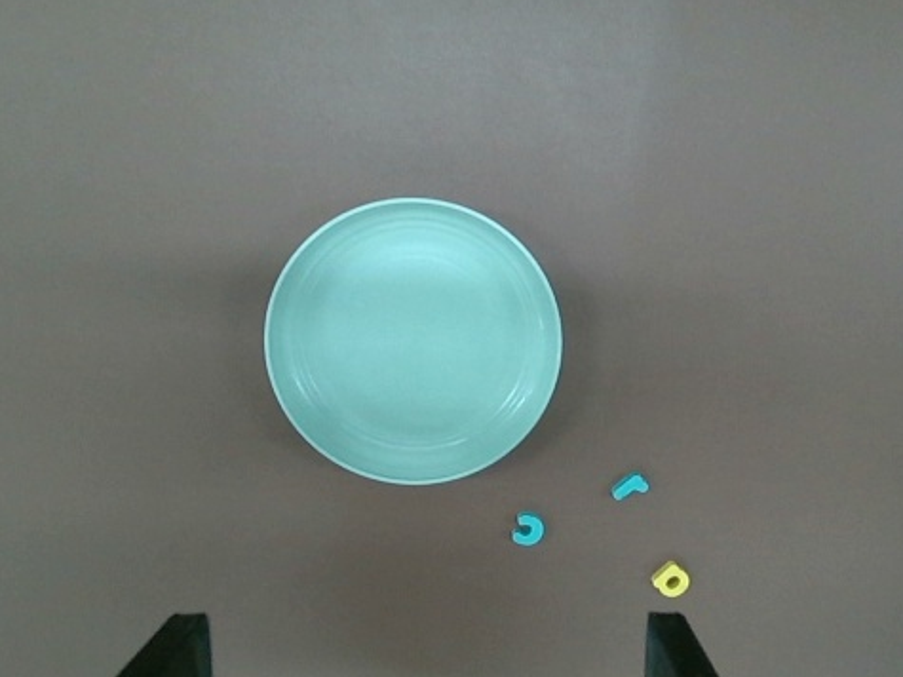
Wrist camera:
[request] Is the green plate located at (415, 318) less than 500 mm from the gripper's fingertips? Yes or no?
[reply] yes
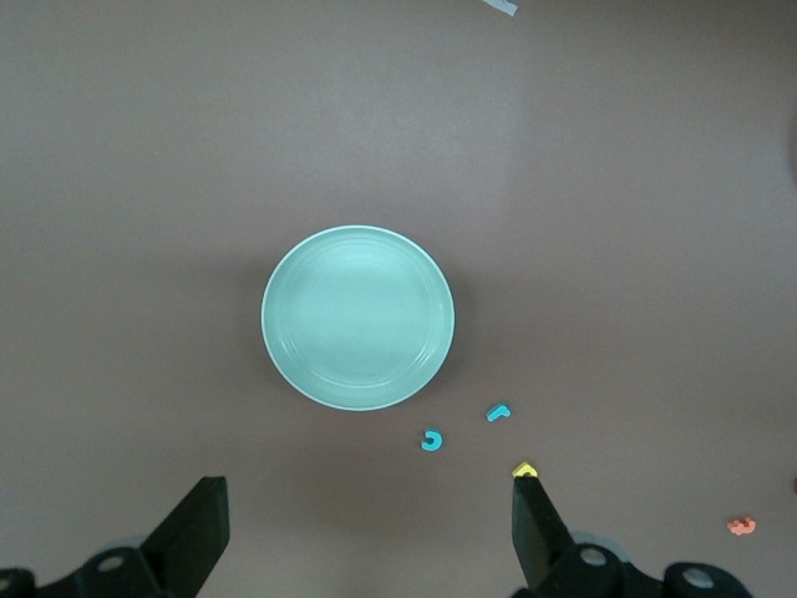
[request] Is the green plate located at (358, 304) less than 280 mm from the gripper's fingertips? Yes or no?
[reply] no
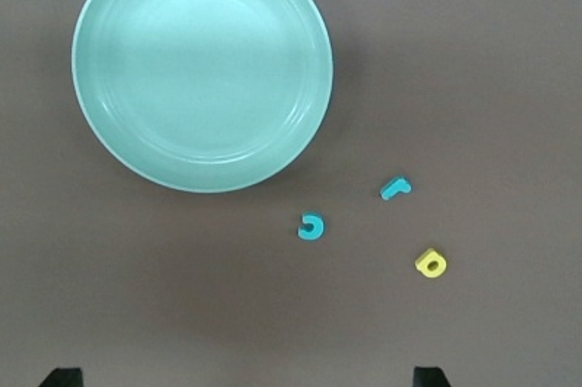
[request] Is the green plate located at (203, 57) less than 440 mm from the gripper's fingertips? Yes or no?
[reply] yes
